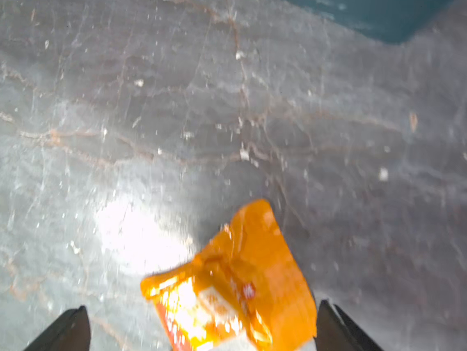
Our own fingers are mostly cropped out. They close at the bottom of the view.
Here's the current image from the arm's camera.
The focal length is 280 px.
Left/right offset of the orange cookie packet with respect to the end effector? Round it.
0.02 m to the right
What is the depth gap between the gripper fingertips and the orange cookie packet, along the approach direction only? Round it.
0.03 m
